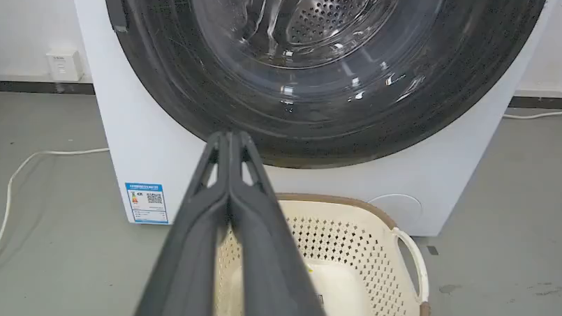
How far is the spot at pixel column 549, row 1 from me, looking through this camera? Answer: 42.2 cm
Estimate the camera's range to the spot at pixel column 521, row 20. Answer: 38.9 cm
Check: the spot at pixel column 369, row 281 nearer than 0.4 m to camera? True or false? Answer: false
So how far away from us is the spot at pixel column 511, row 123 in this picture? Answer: 111.3 cm
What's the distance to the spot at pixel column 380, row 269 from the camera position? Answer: 59.2 cm
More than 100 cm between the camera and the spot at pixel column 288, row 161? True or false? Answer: false
